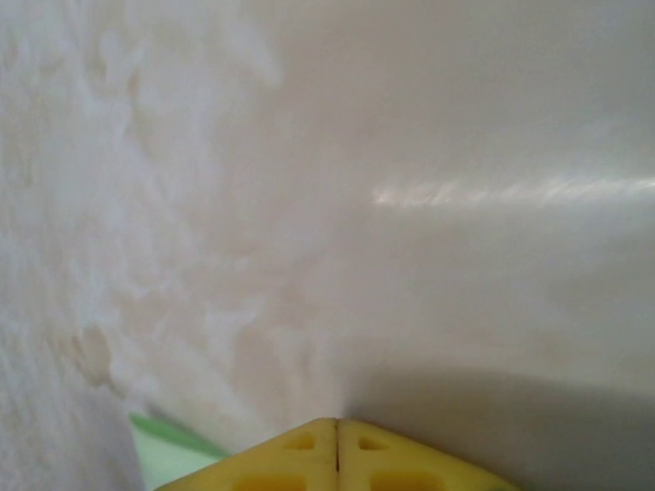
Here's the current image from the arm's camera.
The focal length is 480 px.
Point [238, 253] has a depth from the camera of 4.2 inches.
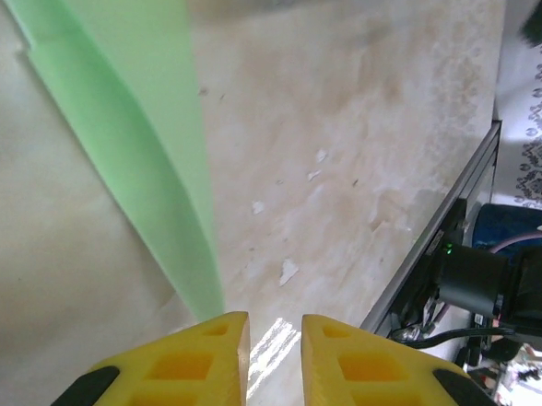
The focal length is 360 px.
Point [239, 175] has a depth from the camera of 5.3 inches.
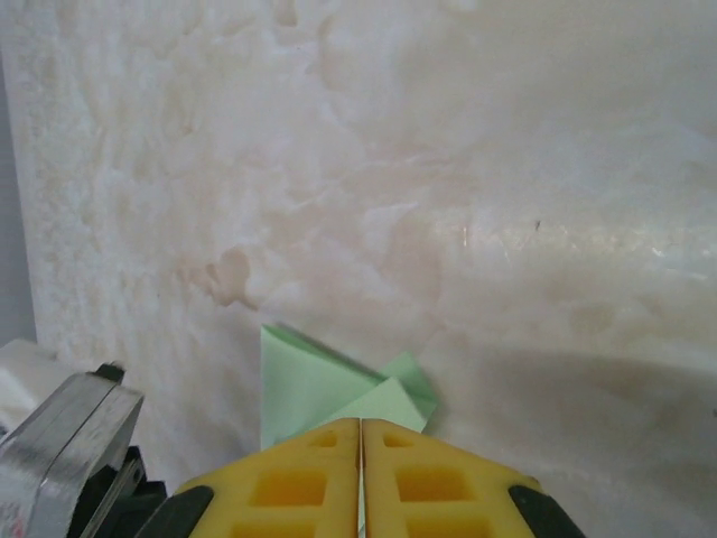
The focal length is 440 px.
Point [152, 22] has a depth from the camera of 9.0 inches.
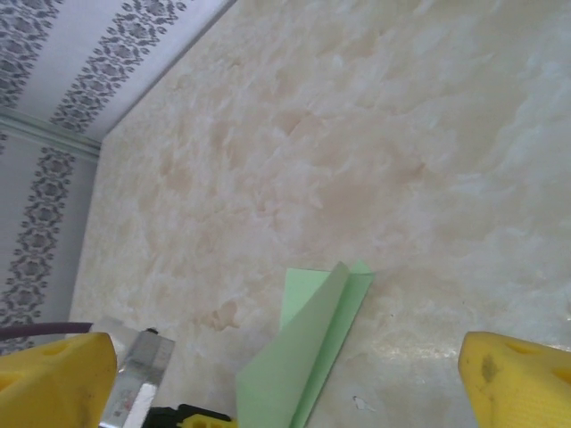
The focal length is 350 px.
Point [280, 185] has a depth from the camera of 12.8 inches.
